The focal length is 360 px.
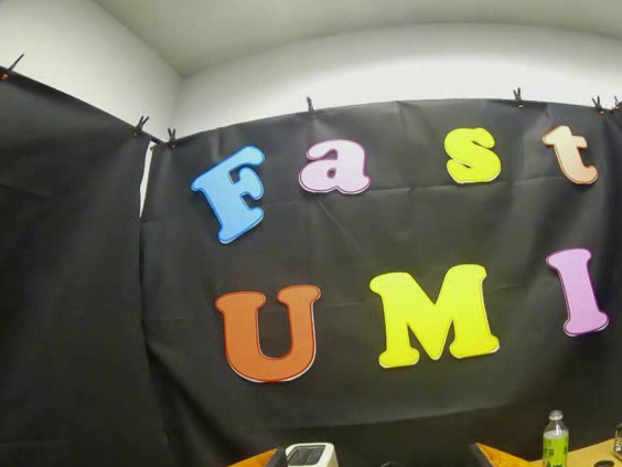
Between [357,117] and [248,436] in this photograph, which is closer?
[248,436]

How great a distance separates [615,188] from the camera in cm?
94.2

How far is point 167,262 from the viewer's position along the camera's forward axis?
3.595 feet

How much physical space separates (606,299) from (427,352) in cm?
63.2

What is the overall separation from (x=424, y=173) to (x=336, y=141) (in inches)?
13.25

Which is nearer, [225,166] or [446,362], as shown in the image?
[446,362]

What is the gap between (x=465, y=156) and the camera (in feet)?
3.645

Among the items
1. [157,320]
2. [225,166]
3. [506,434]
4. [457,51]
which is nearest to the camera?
[506,434]

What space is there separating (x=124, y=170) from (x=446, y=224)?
1104 mm

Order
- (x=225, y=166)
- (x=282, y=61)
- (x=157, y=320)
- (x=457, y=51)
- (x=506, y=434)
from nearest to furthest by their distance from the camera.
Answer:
(x=506, y=434) → (x=157, y=320) → (x=225, y=166) → (x=457, y=51) → (x=282, y=61)

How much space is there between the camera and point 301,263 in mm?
1060

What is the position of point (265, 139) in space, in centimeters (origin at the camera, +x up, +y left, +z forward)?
(40.3, 18.2, 128.7)

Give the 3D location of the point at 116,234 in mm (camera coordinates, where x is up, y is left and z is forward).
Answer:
(28, 626, 1011)

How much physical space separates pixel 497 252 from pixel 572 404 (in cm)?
57.9

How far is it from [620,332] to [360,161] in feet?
3.529

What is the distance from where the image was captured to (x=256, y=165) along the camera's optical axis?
1229 mm

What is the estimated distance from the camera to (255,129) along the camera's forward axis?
1.319 m

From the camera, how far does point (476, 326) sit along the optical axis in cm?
87.6

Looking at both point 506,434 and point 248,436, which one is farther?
point 248,436

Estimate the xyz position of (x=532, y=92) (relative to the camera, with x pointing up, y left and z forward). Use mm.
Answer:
(803, -935, 1273)

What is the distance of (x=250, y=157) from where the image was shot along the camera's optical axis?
124.5 cm

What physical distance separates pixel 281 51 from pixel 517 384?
269.6 centimetres

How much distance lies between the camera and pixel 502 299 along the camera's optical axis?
2.938 ft
